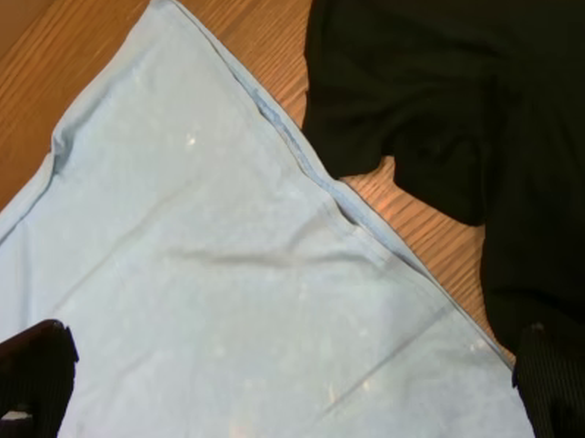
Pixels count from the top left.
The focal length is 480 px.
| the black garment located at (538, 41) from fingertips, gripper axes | right 18.0cm, up 1.3cm and forward 29.1cm |
